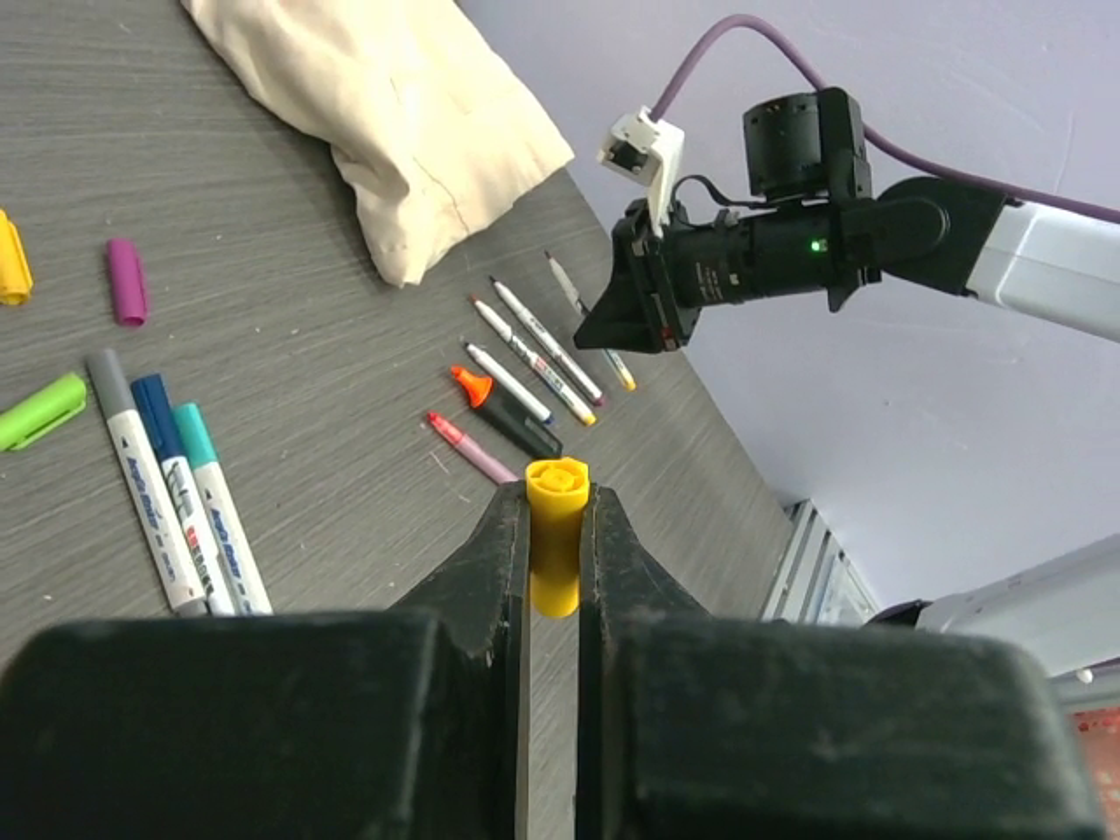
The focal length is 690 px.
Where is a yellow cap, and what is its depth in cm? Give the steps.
Location: (557, 485)
Edge pixels: (557, 461), (557, 616)
Span in pixels = 616 - 461 = 155 px
True span ~ 3.1 cm
Depth = focal length * true span / span in pixels = 690 * 3.1 / 155 = 13.8 cm
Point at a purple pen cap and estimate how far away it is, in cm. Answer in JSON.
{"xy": [126, 270], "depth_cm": 31.5}
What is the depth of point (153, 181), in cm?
35.7
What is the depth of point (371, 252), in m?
0.435
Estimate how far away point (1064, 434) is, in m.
0.645
